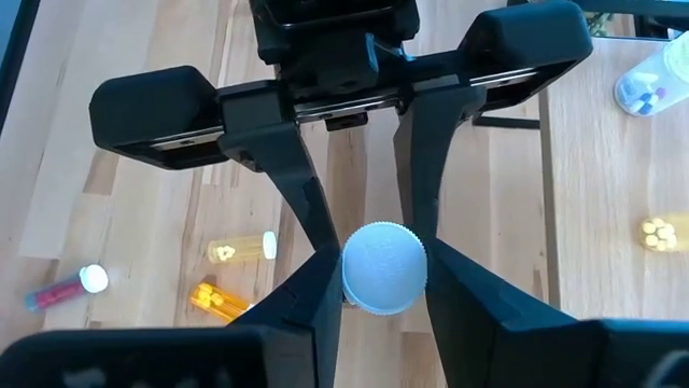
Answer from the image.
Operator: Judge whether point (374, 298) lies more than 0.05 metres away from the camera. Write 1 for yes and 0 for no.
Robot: 1
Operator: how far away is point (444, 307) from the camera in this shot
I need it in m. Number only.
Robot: 0.083
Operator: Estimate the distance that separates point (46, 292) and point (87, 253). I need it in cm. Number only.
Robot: 4.5
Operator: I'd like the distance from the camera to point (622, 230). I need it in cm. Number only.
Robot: 22.0
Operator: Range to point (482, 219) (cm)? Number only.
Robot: 36.4
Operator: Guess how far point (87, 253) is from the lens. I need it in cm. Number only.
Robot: 35.1
